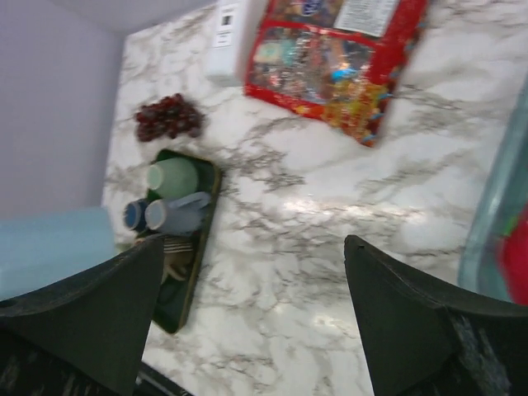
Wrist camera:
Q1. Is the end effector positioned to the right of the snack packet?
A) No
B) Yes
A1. A)

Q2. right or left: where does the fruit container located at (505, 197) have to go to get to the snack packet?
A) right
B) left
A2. B)

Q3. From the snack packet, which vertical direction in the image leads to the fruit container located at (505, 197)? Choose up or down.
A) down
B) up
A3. A)

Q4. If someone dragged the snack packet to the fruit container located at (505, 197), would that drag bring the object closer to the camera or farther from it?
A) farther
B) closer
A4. B)

